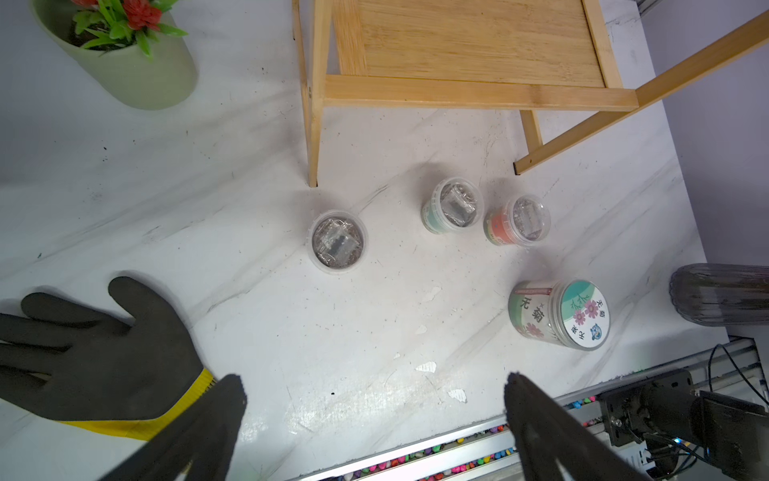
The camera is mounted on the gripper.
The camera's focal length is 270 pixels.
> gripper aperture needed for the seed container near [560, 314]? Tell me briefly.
Measured across, the seed container near [560, 314] comes to 78 mm.
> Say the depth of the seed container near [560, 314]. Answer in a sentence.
The distance from the camera to the seed container near [560, 314] comes out to 329 mm.
